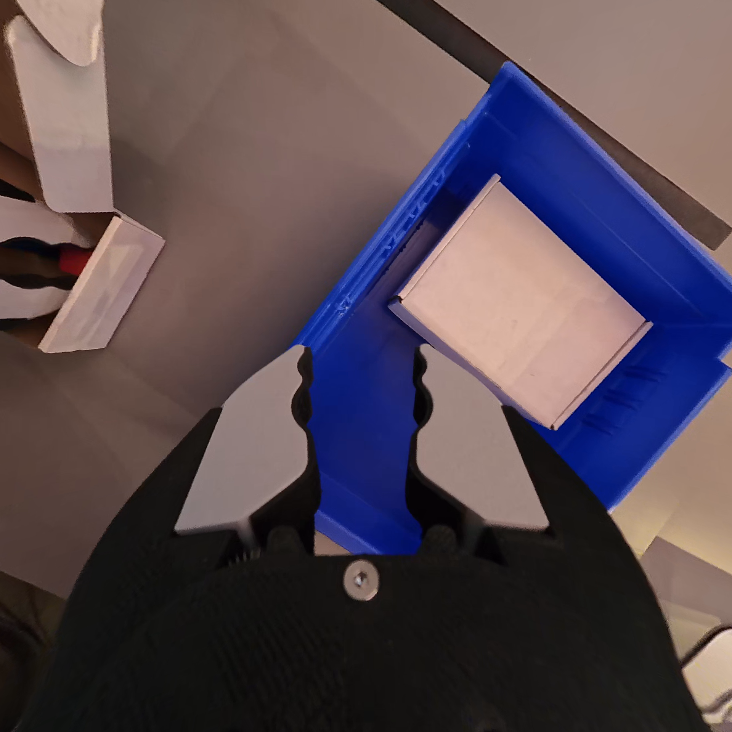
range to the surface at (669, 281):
7.7 in
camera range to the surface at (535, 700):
1.5 in
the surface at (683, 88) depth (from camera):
10.0 in
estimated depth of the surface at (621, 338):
8.7 in
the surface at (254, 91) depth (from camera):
9.4 in
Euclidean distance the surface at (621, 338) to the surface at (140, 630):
11.2 in
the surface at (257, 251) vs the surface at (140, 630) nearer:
the surface at (140, 630)
